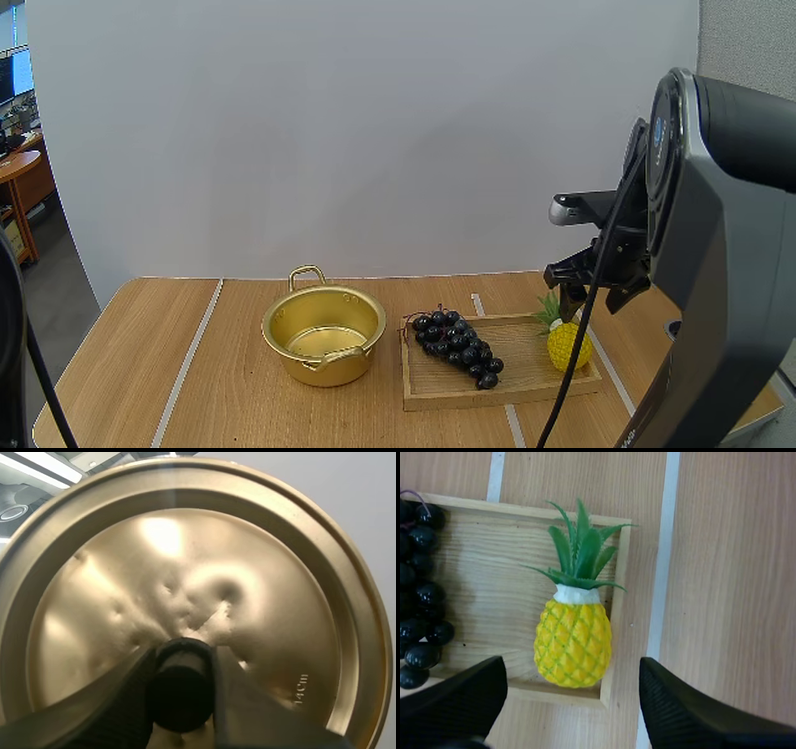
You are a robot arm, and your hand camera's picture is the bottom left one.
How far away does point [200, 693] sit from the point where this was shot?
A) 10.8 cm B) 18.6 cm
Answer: A) 10.8 cm
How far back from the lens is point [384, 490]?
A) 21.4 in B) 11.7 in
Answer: B) 11.7 in
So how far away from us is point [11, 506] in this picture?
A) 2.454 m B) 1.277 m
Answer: A) 2.454 m
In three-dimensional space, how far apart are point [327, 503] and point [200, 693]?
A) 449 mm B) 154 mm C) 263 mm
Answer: C) 263 mm
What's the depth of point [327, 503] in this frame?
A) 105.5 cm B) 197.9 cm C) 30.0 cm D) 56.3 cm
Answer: C) 30.0 cm
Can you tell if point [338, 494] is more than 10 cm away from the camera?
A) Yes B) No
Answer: A) Yes
